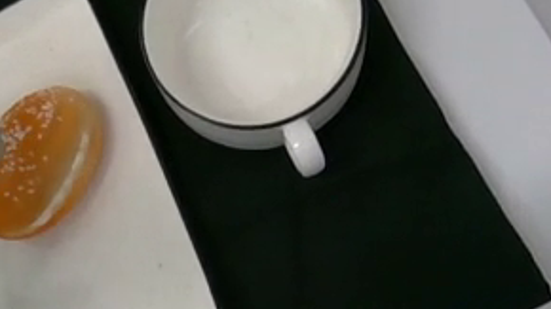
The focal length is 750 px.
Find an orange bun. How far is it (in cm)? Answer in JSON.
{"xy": [52, 127], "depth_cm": 37.0}
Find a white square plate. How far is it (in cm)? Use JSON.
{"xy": [69, 308], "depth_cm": 39.3}
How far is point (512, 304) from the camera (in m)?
0.351
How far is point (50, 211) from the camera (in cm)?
37.9
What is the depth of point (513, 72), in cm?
37.6
